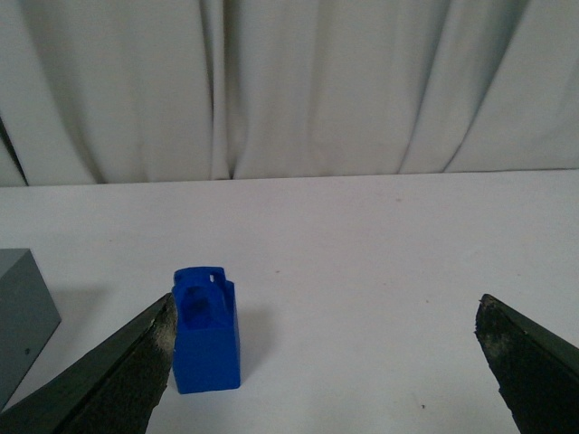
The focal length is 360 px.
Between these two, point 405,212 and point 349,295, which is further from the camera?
point 405,212

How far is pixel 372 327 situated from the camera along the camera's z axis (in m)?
0.335

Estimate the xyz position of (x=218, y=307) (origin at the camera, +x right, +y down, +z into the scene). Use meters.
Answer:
(-0.048, 0.059, 0.244)

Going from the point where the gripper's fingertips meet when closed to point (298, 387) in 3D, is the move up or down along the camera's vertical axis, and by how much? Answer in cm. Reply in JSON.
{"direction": "down", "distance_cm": 10.7}

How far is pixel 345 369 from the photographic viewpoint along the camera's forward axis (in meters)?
0.295

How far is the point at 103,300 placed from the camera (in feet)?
1.177

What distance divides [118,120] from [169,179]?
4.61 inches

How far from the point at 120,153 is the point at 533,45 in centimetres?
62.6

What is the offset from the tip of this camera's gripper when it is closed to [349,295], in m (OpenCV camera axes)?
(0.054, 0.054, 0.274)

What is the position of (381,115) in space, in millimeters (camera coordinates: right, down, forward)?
(144, -168, 568)

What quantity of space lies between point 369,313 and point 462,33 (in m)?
0.410

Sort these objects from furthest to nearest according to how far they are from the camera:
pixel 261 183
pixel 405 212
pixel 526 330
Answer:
pixel 261 183 → pixel 405 212 → pixel 526 330

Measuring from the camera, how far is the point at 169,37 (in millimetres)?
456

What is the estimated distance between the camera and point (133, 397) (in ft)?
0.250

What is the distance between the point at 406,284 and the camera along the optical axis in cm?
39.0

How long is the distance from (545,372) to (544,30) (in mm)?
587

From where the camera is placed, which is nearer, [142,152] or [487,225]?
[487,225]

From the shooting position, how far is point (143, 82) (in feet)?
1.611

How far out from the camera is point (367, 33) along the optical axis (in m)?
0.492

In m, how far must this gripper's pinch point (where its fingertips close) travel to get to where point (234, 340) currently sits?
0.169

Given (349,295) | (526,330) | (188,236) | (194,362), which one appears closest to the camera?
(526,330)

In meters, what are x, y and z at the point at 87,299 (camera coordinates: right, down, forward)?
(-0.204, 0.079, 0.360)

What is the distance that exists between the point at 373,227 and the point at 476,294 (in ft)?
0.511

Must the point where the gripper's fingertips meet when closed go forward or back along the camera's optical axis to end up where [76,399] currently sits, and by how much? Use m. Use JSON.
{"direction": "back", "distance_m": 0.039}

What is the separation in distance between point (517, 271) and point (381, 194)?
22.3cm

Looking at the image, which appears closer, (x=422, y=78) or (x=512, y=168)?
(x=422, y=78)

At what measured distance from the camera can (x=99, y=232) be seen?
465mm
